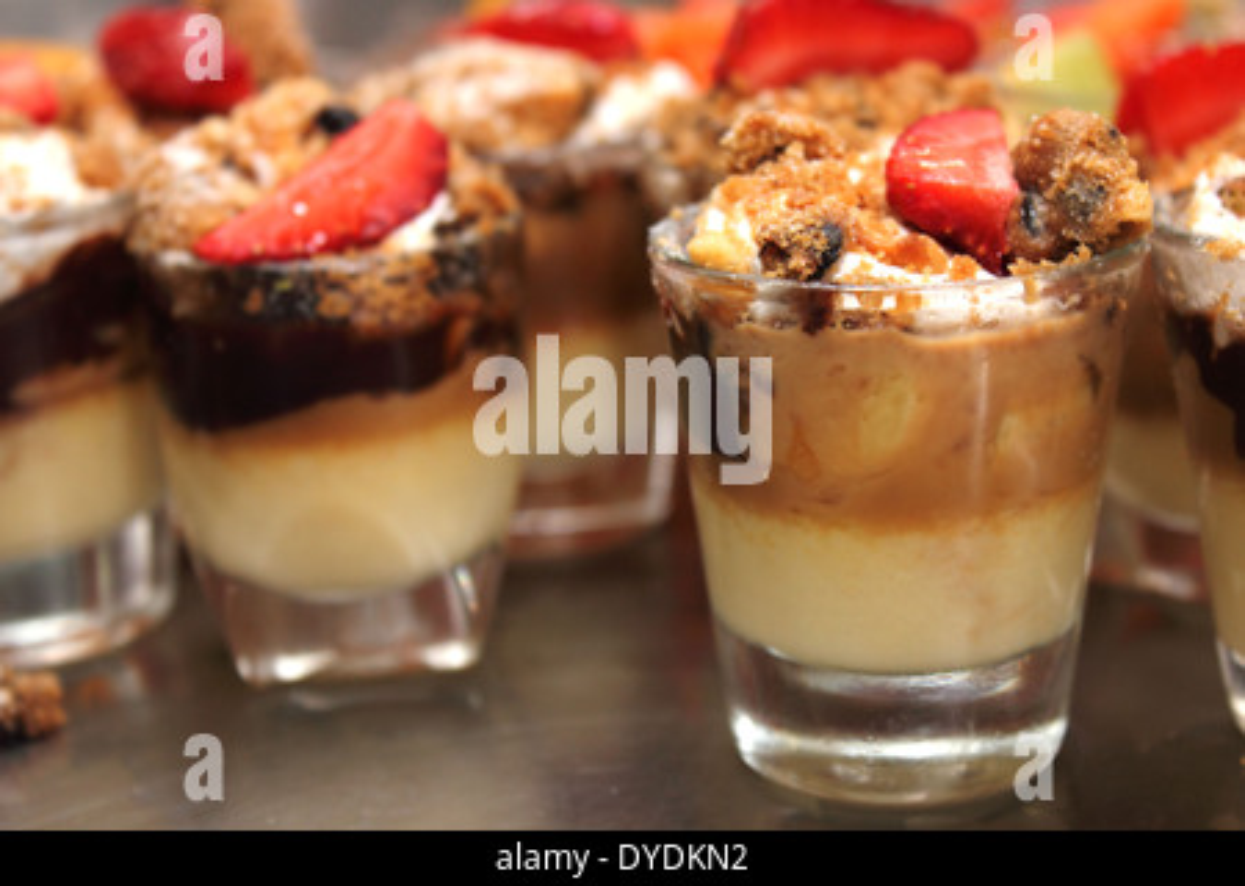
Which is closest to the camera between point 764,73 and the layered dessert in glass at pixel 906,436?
layered dessert in glass at pixel 906,436
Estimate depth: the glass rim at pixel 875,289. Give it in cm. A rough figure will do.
25
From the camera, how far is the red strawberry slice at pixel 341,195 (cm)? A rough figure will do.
29
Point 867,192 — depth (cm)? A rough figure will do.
27
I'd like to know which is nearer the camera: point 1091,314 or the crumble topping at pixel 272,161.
point 1091,314
